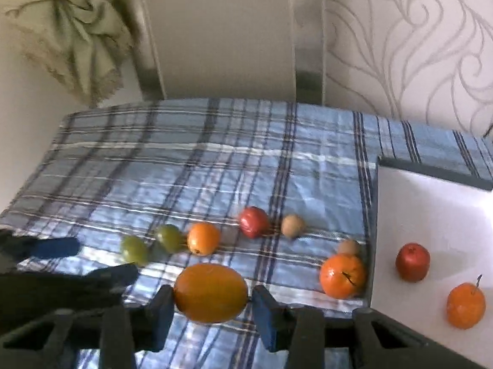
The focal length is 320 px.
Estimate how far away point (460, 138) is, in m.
0.390
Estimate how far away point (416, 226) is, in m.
0.288
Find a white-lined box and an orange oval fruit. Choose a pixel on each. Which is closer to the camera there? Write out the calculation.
White-lined box: pixel (431, 210), depth ≈ 30.1 cm
Orange oval fruit: pixel (210, 292), depth ≈ 13.2 cm
Compare the depths: 13.2 < 30.1
Closer to the camera: orange oval fruit
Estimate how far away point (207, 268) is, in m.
0.140
